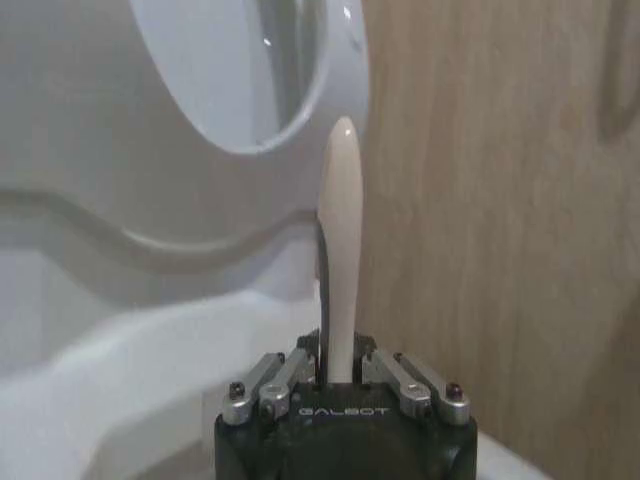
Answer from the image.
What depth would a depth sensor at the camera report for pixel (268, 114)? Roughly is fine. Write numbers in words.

fifteen inches

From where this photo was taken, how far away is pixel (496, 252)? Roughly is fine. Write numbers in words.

twenty-four inches

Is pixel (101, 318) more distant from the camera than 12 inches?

no

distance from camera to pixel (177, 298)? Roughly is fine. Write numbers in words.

eleven inches

